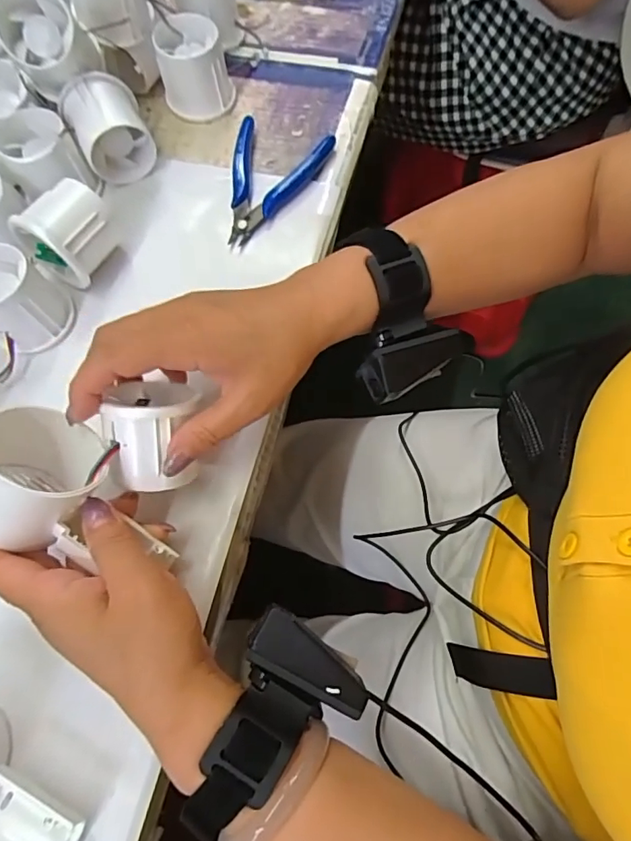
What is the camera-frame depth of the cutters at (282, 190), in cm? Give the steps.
Opposite edges: (244, 117), (243, 247)
Actual size across the view ≈ 10.3 cm
Apparent size = sqrt((244 - 243)^2 + (247 - 117)^2) = 130 px
Focal length ≈ 500 px
Depth = focal length * actual size / apparent size = 500 * 10.3 / 130 = 39.6 cm
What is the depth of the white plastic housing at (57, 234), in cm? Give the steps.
Opposite edges: (32, 203), (91, 284)
Actual size across the view ≈ 7.1 cm
Apparent size = sqrt((91 - 32)^2 + (284 - 203)^2) = 100 px
Depth = focal length * actual size / apparent size = 500 * 7.1 / 100 = 35.5 cm
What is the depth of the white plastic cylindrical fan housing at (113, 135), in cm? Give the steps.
Opposite edges: (81, 75), (140, 180)
Actual size across the view ≈ 9.2 cm
Apparent size = sqrt((140 - 81)^2 + (180 - 75)^2) = 120 px
Depth = focal length * actual size / apparent size = 500 * 9.2 / 120 = 38.3 cm
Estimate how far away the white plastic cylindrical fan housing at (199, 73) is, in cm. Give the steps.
Opposite edges: (180, 12), (207, 122)
Actual size across the view ≈ 9.3 cm
Apparent size = sqrt((207 - 180)^2 + (122 - 12)^2) = 113 px
Depth = focal length * actual size / apparent size = 500 * 9.3 / 113 = 41.2 cm
